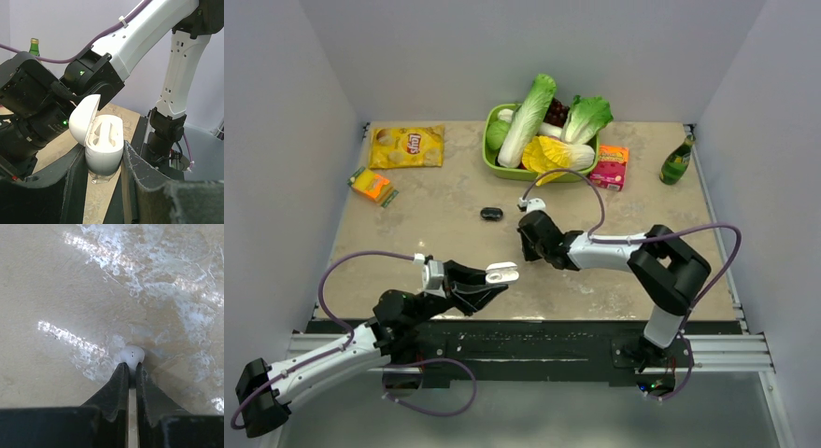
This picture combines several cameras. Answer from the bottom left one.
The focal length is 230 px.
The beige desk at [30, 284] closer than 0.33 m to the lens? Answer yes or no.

yes

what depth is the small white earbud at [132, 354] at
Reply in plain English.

The distance between the lens and the small white earbud at [132, 354] is 0.150 m.

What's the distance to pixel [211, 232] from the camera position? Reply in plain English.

From where the picture was taken, pixel [211, 232] is about 0.137 m away.

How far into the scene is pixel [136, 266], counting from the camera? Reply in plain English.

From the lens, pixel [136, 266] is about 0.152 m away.

